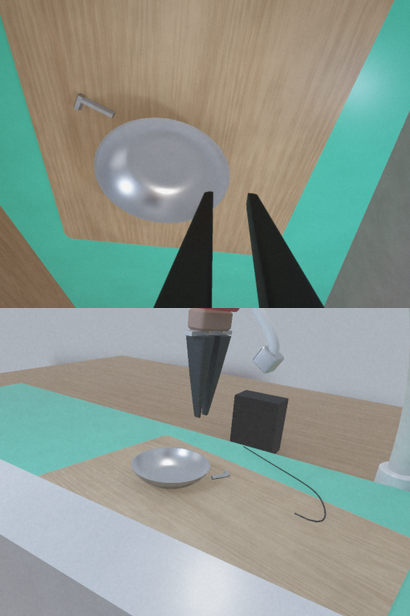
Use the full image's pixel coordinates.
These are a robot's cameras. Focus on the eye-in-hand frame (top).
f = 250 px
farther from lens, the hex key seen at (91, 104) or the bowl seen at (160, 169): bowl
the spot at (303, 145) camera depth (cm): 30.3
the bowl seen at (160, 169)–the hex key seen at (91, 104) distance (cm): 11.1
